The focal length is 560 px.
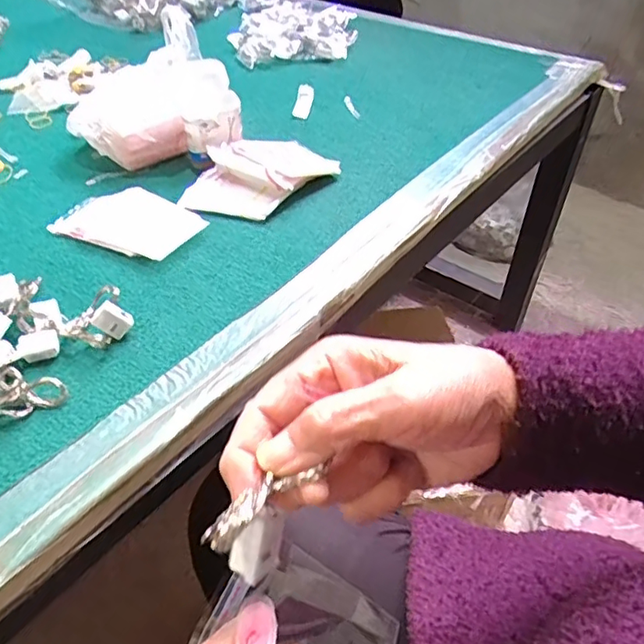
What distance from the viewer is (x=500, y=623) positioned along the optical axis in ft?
1.105

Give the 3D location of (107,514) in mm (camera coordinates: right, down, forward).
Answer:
(-137, 123, 360)

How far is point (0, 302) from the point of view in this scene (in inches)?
18.03

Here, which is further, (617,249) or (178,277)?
(617,249)

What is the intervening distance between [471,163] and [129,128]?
1.297 feet

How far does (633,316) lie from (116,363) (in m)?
1.327

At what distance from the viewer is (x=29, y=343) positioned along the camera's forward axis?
428 mm

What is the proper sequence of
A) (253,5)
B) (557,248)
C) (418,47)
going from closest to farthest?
(418,47), (253,5), (557,248)

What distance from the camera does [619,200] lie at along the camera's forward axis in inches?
67.41

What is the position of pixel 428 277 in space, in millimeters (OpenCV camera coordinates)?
(251, -106, 1322)

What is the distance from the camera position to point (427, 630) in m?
0.340

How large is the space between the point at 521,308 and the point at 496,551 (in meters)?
0.946

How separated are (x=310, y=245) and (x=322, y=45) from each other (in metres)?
0.516

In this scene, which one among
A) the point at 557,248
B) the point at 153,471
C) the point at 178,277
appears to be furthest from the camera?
the point at 557,248

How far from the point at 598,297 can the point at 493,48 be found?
0.735 metres

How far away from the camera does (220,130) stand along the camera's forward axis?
0.618 m

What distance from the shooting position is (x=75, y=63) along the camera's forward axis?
0.860 m

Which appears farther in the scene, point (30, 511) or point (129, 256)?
point (129, 256)

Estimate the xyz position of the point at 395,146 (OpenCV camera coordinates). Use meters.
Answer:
(0.091, -0.218, 0.696)

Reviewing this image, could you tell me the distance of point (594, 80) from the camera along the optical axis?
886mm

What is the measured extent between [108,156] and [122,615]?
64.2cm

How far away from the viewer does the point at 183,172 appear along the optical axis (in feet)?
2.114

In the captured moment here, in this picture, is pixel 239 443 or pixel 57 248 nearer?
pixel 239 443
